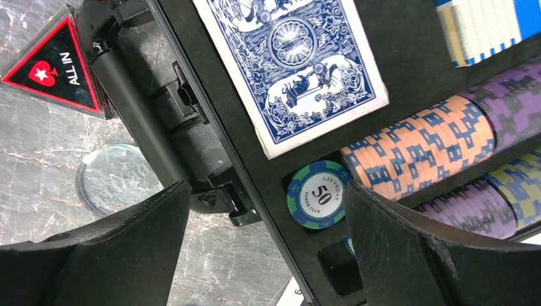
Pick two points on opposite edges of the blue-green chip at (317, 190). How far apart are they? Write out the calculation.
Actual size: about 3.9 cm
Edge pixels: (311, 228), (323, 160)
Size in pixels = sqrt((323 - 311)^2 + (228 - 160)^2) = 69 px
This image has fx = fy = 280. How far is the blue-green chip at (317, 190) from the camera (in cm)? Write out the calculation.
Depth = focal length * actual size / size in pixels = 280 * 3.9 / 69 = 15.8 cm
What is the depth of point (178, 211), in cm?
12.9
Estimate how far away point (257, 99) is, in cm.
13.1
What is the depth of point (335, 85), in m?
0.132
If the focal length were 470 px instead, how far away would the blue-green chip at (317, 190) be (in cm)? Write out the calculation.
Depth = focal length * actual size / size in pixels = 470 * 3.9 / 69 = 26.6 cm
